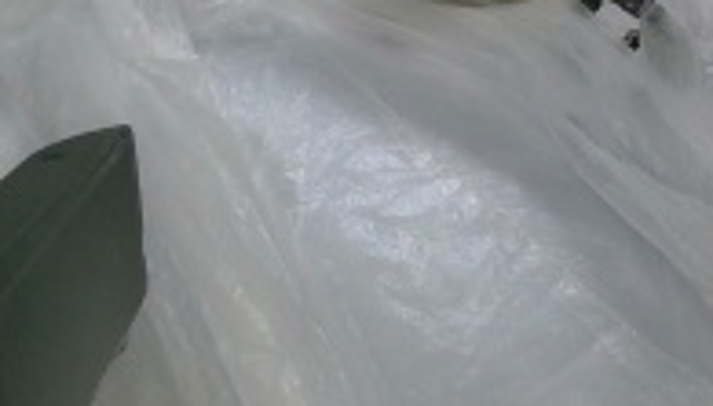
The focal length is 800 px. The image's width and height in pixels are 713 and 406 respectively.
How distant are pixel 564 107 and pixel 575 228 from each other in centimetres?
4.0

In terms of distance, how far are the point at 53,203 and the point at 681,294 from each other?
0.506ft

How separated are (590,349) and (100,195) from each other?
5.14 inches

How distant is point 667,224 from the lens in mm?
202

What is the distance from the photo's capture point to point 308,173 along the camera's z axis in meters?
0.24

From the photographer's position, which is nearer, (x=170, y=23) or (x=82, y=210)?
(x=82, y=210)

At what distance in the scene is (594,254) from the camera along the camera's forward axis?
203 mm

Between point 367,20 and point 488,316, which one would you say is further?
point 367,20

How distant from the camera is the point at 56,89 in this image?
0.28m

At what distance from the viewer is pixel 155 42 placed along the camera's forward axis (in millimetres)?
285

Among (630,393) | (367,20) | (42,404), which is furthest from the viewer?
(367,20)

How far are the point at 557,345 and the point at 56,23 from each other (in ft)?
0.73

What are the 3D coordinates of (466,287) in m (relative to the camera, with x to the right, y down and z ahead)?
(0.028, 0.021, 0.203)

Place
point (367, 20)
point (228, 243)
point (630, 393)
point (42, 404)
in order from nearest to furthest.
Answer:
point (42, 404) → point (630, 393) → point (228, 243) → point (367, 20)

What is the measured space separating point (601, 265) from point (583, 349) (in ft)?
0.08

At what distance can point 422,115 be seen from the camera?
245mm

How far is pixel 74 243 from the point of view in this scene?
3.34 inches

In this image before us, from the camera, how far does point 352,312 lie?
0.666 feet

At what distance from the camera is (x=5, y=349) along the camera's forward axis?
0.07 m

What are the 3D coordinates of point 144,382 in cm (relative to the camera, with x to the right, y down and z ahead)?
(-5.1, 4.3, 19.9)

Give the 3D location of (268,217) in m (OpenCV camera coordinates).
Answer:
(-0.024, 0.004, 0.227)

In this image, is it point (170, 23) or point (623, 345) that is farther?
point (170, 23)

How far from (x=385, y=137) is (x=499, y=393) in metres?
0.09
